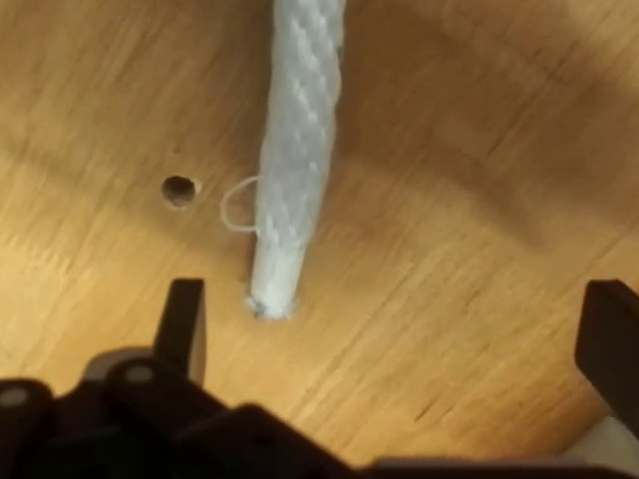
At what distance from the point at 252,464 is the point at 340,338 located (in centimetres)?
13.6

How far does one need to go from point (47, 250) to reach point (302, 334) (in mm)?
82

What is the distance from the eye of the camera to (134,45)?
0.171 metres

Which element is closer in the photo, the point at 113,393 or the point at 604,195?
the point at 113,393

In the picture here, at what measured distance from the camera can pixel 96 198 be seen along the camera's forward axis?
0.194 meters

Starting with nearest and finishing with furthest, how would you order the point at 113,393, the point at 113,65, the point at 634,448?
the point at 113,393 < the point at 113,65 < the point at 634,448

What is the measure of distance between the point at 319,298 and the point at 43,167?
0.089m

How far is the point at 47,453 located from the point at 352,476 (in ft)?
0.155

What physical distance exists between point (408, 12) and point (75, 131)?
91 mm

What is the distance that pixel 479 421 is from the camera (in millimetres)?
241

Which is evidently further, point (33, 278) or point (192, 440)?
point (33, 278)

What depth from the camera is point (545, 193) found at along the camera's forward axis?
0.196 metres

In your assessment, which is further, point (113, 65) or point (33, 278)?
point (33, 278)

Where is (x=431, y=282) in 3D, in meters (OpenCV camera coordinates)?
(0.033, 0.013, 0.211)

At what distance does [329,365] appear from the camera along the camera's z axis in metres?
0.227

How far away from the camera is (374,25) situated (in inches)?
6.73

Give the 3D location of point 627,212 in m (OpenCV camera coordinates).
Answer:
(0.084, -0.007, 0.200)

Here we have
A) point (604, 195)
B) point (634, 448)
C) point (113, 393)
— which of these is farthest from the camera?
point (634, 448)

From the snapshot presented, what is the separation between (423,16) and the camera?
6.70 inches

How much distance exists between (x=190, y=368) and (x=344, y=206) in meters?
0.082

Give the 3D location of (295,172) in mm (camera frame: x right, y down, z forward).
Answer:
(-6, -17, 177)

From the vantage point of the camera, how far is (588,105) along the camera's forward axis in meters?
0.183

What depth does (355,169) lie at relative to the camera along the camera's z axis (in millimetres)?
191
